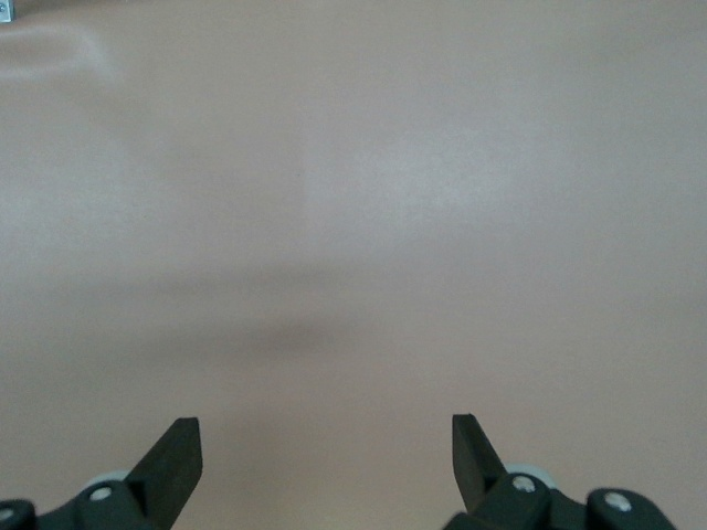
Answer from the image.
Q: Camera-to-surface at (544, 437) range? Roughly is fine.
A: 67 cm
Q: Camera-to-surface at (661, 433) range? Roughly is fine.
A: 67 cm
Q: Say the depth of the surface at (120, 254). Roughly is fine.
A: 66 cm
